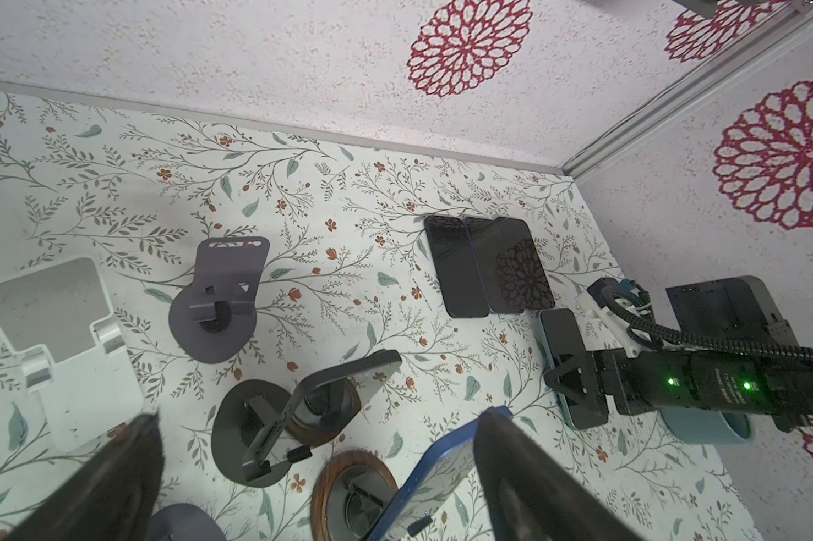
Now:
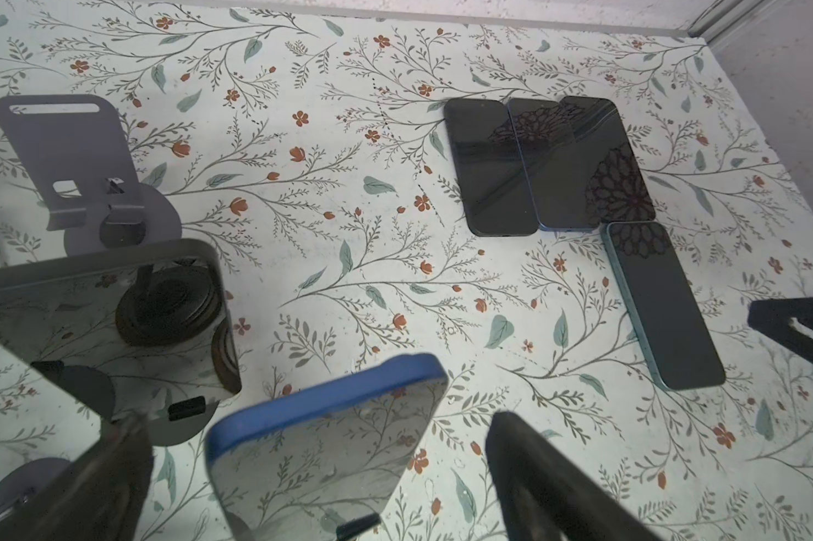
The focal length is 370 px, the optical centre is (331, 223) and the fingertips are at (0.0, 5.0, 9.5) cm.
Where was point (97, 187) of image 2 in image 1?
[229, 289]
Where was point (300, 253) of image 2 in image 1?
[341, 331]
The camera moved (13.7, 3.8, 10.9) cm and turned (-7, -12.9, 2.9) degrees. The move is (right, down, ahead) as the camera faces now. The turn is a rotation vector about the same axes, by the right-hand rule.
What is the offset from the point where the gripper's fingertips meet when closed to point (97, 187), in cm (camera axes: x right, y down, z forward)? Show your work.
Same point in image 1: (229, 289)
Lens distortion: small
Corrected for the turn = (229, 289) rotated by (7, 12.9, -2.9) degrees = (318, 244)
Disparity in x = 318 − 97 = 221 px
Pixels from centre = 318 − 331 = -13 px
Depth = (focal length × move right − pixels from centre × move ahead) ÷ disparity = (370 × 13.7 − (-13) × 10.9) ÷ 221 = (5069 − (-141.7)) ÷ 221 = 5210.7 ÷ 221 = 23.6 cm
Right of the camera ≈ -14.8 cm
Down from the camera ≈ -2.2 cm
Offset = (right, down, depth) − fingertips = (-14.8, -2.2, 23.6) − (0.0, 5.0, 9.5) = (-14.8, -7.2, 14.1) cm
If I closed now, would that point be between the fingertips? no
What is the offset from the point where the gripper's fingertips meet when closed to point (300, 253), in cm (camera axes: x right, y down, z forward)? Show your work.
Same point in image 1: (341, 331)
Lens distortion: small
Corrected for the turn = (341, 331) rotated by (7, 12.9, -2.9) degrees = (429, 283)
Disparity in x = 429 − 300 = 129 px
Pixels from centre = 429 − 331 = 98 px
Depth = (focal length × move right − pixels from centre × move ahead) ÷ disparity = (370 × 13.7 − 98 × 10.9) ÷ 129 = (5069 − 1068.2) ÷ 129 = 4000.8 ÷ 129 = 31.0 cm
Right of the camera ≈ -2.5 cm
Down from the camera ≈ 2.3 cm
Offset = (right, down, depth) − fingertips = (-2.5, 2.3, 31.0) − (0.0, 5.0, 9.5) = (-2.5, -2.7, 21.5) cm
If I closed now, would that point be between the fingertips? no
